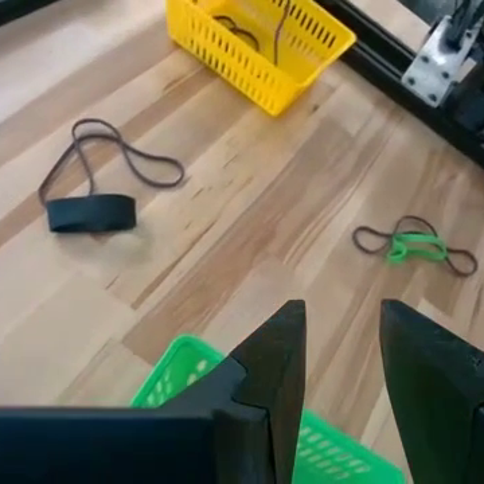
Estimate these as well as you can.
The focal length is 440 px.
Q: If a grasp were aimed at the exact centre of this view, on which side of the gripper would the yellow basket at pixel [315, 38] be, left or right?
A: Right.
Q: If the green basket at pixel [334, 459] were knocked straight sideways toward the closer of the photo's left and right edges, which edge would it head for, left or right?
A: Right.
